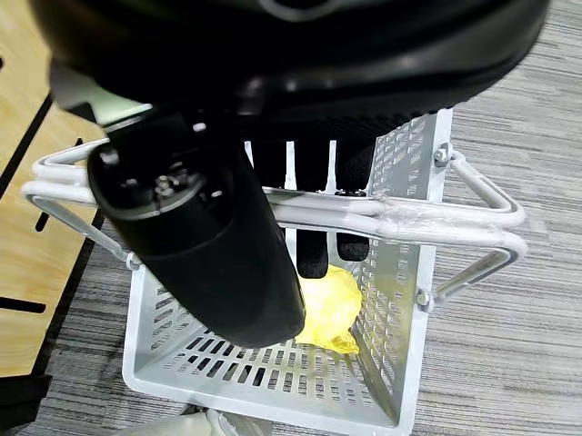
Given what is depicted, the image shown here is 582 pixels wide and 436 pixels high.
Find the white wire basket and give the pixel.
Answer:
(400, 273)

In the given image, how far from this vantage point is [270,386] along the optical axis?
0.27 metres

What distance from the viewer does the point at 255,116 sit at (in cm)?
5.6

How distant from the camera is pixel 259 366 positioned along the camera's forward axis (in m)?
0.29

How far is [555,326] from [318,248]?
745 mm

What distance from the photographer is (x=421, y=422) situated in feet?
1.70

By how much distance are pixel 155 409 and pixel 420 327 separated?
1.749 ft

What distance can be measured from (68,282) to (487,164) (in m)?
1.06

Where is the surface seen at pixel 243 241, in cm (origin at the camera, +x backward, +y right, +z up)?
(-6.9, -1.2, -0.4)

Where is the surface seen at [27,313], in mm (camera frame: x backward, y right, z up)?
(-458, -440, -146)

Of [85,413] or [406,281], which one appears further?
[85,413]

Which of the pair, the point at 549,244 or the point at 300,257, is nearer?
the point at 300,257

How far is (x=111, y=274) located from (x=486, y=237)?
0.71m

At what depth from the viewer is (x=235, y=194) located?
63 mm

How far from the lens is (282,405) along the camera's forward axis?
24.5 centimetres

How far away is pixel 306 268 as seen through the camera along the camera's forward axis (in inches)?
5.27

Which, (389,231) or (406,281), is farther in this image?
(406,281)

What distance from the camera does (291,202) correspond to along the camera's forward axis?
3.92 inches
